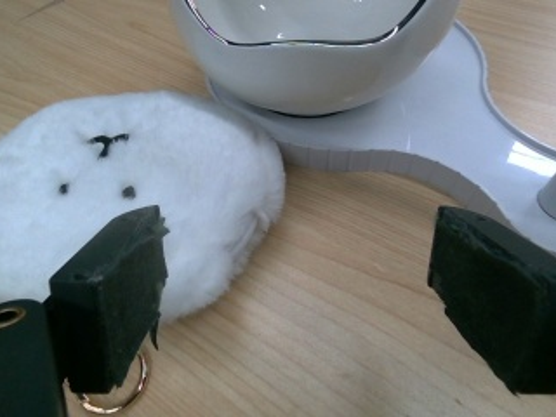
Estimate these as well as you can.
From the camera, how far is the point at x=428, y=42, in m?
0.158
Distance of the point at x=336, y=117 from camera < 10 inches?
yes
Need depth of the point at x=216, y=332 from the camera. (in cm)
15.0
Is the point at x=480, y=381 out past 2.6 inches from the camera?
yes
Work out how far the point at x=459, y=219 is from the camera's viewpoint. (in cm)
8.9
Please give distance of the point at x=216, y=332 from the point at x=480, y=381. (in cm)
9.9
